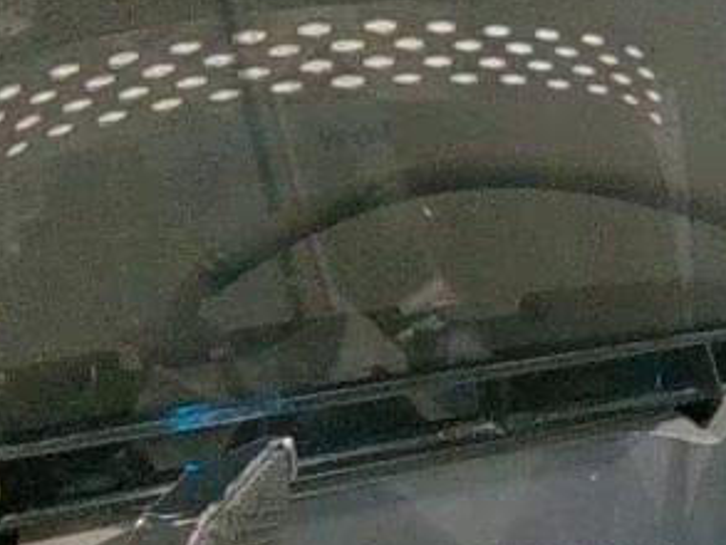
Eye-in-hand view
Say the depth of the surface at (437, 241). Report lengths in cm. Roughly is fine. That's 44 cm.
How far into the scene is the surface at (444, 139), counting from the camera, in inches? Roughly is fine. I'd estimate 17 in.
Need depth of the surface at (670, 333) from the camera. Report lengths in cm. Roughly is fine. 46 cm or so.
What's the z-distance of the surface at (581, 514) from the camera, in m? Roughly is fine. Roughly 0.45 m from the viewpoint.
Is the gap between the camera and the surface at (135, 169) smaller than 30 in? yep
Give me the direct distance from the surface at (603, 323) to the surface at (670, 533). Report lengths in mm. They're about 105 mm apart.
